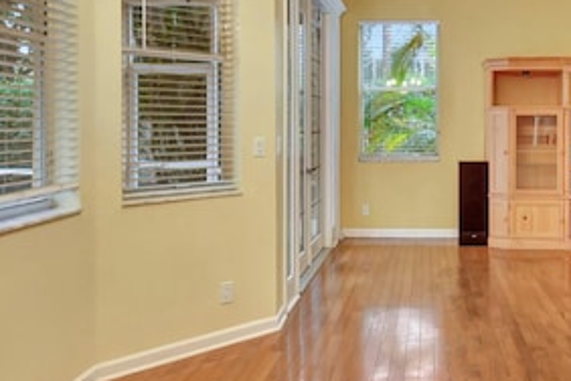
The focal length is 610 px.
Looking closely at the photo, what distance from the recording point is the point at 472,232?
6.51 meters

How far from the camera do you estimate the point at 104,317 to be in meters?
3.40

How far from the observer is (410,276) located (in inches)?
208

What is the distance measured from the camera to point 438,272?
5.38 meters

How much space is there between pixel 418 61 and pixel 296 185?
9.27 feet

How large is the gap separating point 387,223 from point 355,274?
1736 mm

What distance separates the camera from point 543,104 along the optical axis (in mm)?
6438

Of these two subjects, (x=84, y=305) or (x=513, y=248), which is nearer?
(x=84, y=305)

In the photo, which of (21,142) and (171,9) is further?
(171,9)

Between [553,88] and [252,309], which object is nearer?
[252,309]

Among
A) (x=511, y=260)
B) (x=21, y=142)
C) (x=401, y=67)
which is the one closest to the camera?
(x=21, y=142)

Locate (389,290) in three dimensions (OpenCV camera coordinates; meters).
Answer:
(0.85, 0.80, 4.86)

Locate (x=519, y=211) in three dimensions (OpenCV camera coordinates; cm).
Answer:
(253, 24, 626)

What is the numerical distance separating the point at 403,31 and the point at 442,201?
79.6 inches

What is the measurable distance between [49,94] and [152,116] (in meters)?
0.57

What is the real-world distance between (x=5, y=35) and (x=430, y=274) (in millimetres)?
3774

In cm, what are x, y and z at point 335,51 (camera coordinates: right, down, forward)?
(58, -155, 680)

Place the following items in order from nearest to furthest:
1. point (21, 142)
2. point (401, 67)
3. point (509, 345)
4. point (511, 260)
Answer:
point (21, 142), point (509, 345), point (511, 260), point (401, 67)

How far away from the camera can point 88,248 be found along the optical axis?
3288mm

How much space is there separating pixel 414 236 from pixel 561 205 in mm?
1726

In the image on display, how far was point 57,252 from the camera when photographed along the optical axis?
10.1ft

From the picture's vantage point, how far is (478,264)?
18.4ft

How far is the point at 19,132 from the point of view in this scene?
2.89 meters
